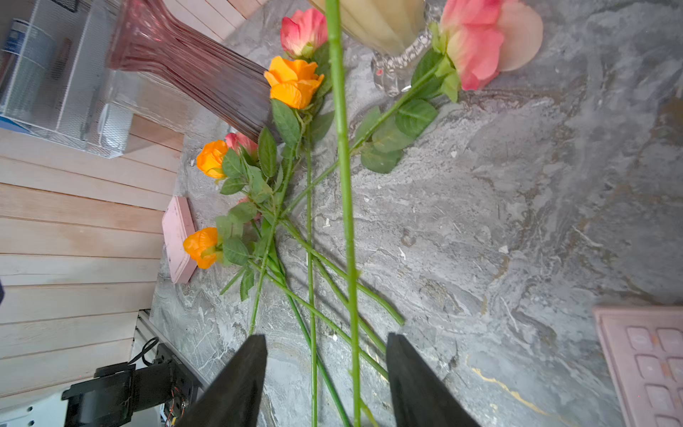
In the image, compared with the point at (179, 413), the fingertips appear higher.
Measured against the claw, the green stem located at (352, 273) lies right.
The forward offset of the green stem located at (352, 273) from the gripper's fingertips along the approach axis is 5.7 inches.
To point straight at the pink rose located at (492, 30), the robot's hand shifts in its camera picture up.
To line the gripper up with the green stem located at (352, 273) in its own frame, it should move 1.0 inches to the right and 3.5 inches down.
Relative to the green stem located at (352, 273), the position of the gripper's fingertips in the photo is lower.
